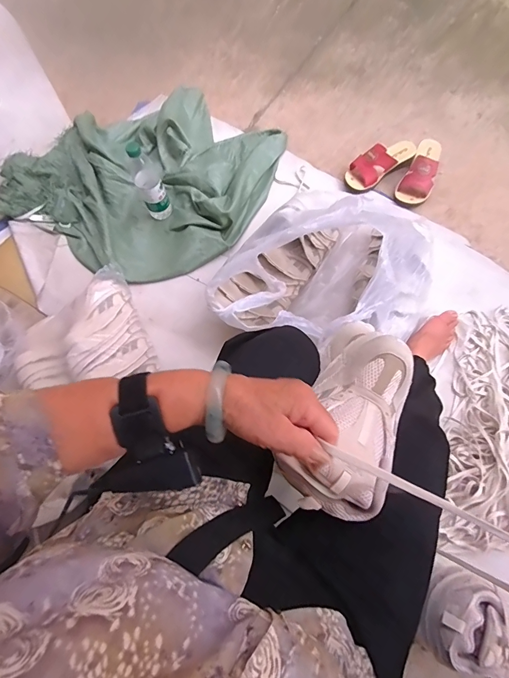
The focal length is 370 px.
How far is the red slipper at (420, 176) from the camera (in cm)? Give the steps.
Edges: (437, 141), (404, 204)
Physical span across the line of sight ≈ 19.3 cm
Apparent span = √((437 - 404)² + (204 - 141)²) = 71 px
Depth = focal length × physical span / apparent span = 370 × 19.3 / 71 = 100.6 cm
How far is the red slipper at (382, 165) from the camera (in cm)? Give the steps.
Edges: (349, 188), (409, 141)
Physical span across the line of sight ≈ 21.0 cm
Apparent span = √((409 - 349)² + (188 - 141)²) = 76 px
Depth = focal length × physical span / apparent span = 370 × 21.0 / 76 = 102.2 cm
